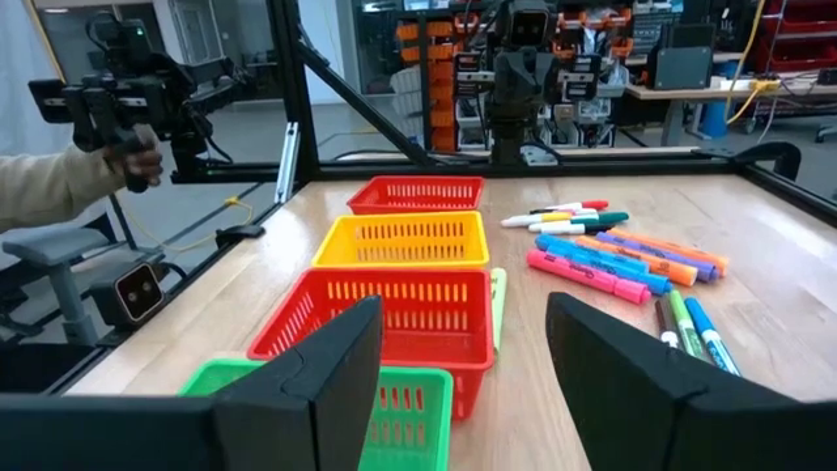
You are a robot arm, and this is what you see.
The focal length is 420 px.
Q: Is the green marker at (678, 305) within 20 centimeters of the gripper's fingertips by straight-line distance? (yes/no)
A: no
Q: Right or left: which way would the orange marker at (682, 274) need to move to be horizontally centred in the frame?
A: left
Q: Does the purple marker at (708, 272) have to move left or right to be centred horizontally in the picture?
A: left
